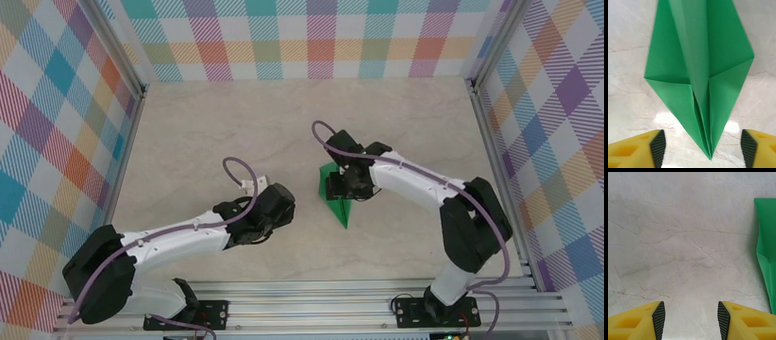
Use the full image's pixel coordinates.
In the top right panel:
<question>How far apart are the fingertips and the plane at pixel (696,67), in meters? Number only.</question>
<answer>0.051</answer>
